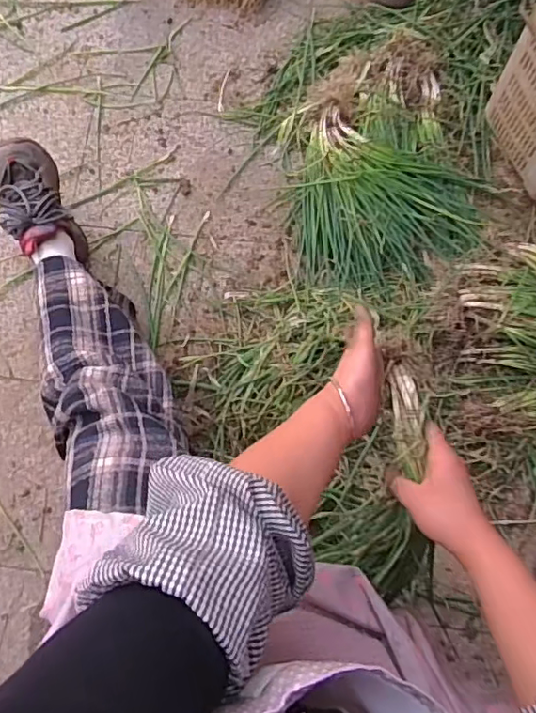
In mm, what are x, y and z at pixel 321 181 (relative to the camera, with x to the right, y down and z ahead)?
(97, -324, 997)

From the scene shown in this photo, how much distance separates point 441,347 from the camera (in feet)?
3.10

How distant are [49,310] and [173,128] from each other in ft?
1.63

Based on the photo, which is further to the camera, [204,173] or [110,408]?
[204,173]

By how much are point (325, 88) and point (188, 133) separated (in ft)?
0.93

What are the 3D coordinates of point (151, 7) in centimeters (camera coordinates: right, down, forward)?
(-25.2, -75.7, 113.0)

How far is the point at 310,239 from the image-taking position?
1.01 metres

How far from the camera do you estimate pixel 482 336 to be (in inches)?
36.68

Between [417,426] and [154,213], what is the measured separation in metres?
0.70

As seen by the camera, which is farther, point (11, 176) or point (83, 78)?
point (83, 78)

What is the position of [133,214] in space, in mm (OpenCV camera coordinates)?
(-261, -276, 1035)

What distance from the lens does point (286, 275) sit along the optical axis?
1.00m

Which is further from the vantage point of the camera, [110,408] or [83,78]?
[83,78]

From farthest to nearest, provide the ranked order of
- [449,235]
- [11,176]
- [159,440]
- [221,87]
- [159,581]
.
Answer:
[221,87] > [449,235] > [11,176] > [159,440] > [159,581]

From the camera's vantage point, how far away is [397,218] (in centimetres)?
97.2

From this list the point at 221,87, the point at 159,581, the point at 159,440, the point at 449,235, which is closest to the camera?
the point at 159,581

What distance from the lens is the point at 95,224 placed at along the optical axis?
1.03 m

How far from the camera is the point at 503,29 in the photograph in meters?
1.00

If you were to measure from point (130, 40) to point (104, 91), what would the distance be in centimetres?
13.3

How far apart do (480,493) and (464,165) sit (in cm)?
58.3

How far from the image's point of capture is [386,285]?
38.28 inches

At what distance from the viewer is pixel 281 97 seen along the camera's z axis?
106.9 cm

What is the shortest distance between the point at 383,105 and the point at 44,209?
0.64m
